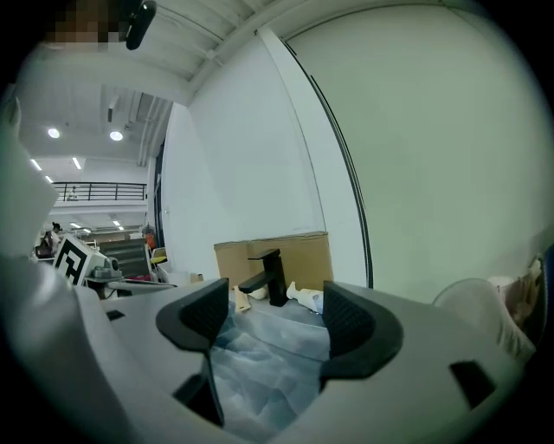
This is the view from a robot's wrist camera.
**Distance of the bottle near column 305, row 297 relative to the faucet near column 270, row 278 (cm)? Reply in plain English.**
It's about 10.5 centimetres.

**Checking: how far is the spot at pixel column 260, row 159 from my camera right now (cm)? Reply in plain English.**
51.9 centimetres or so.

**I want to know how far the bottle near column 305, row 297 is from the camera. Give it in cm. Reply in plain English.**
Roughly 30.9 centimetres from the viewpoint.

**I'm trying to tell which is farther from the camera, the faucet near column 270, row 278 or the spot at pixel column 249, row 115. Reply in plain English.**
Farther: the spot at pixel column 249, row 115

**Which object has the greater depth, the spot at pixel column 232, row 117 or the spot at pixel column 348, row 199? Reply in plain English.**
The spot at pixel column 232, row 117 is farther.

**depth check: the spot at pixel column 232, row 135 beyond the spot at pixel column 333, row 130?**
Yes

